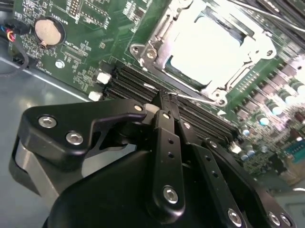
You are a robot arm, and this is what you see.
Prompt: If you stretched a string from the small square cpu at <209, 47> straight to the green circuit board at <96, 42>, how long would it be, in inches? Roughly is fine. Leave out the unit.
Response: 4

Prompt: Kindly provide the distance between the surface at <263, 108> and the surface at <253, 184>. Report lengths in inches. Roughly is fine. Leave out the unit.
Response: 4

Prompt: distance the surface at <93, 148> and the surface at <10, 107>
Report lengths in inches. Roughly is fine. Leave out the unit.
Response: 4

